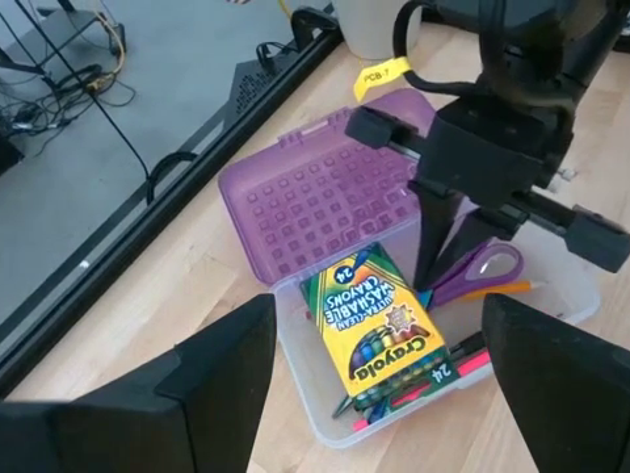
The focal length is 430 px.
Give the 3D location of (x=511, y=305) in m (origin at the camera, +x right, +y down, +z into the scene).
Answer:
(0.045, 0.016, 0.094)

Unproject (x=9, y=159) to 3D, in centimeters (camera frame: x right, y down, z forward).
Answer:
(-155.4, -39.2, 226.2)

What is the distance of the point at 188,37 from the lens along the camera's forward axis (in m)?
2.586

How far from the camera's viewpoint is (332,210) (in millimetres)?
397

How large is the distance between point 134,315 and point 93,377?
0.196ft

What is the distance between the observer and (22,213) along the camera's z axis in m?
2.041

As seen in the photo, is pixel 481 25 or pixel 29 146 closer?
pixel 481 25

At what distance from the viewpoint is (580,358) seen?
0.220ft

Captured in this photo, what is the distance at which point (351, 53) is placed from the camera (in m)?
0.558

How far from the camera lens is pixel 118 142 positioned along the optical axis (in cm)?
218.2

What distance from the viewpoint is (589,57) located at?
21.1 cm

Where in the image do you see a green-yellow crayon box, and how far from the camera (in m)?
[372,322], 0.295 m

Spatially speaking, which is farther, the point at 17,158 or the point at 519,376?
the point at 17,158

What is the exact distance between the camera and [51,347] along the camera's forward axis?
399 mm

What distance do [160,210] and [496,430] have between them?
0.364 m

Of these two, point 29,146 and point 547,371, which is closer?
point 547,371

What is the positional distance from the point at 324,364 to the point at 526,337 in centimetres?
25.9

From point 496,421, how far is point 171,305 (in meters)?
0.288
